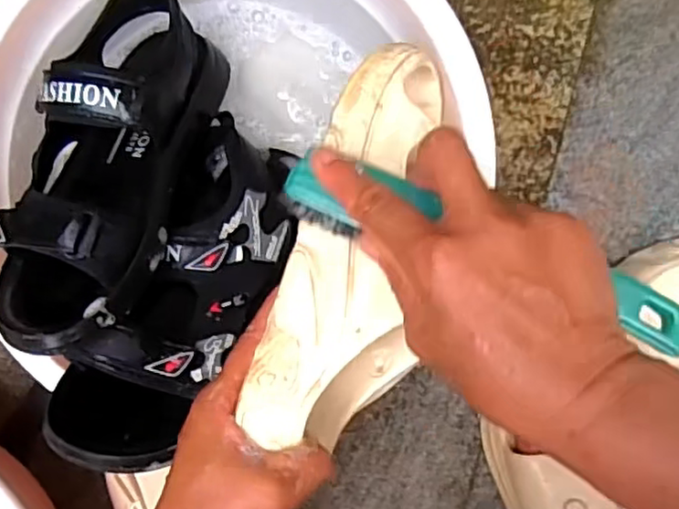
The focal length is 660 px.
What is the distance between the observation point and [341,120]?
37.5 centimetres

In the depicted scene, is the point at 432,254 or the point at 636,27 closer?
the point at 432,254

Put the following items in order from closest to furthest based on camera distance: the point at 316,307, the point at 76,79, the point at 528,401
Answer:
1. the point at 528,401
2. the point at 316,307
3. the point at 76,79

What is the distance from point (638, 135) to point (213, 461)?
42.0 centimetres

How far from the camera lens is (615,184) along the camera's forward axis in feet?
1.817

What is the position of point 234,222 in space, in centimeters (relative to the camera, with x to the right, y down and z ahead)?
(-7.4, -2.2, 45.8)

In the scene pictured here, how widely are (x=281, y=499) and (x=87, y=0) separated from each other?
13.66 inches

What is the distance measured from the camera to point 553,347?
0.907 feet

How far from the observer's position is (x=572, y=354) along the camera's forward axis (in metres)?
0.277

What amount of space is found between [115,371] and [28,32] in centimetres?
23.0

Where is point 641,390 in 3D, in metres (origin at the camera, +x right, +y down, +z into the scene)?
(0.114, 0.053, 0.266)

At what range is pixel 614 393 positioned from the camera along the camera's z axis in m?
0.268

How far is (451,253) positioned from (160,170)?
23.8 centimetres

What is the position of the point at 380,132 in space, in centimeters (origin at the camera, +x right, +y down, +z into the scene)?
(2.1, -6.6, 37.6)

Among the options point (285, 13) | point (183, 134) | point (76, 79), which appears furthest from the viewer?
point (285, 13)

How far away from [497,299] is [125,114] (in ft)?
0.798

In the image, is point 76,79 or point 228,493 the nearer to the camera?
point 228,493

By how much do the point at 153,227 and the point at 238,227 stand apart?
0.063 m

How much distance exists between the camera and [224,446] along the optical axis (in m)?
0.324

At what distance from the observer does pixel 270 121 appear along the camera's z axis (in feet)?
1.694

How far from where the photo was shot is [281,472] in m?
0.317

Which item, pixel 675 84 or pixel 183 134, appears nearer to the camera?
pixel 183 134

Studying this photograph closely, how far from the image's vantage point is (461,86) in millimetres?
429
